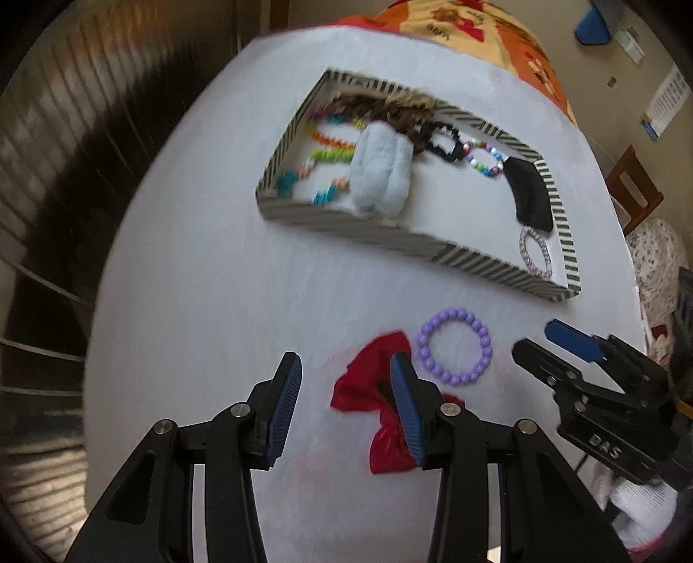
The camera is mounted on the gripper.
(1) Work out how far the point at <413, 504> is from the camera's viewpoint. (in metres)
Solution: 0.156
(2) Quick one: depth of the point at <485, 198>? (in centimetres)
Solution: 26.1
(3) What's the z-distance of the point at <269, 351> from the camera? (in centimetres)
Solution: 17.6
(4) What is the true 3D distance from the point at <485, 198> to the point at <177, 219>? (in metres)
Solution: 0.315
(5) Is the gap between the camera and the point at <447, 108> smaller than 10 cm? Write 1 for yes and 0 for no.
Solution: 0
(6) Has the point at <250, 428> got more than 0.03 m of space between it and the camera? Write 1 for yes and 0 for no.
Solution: 1
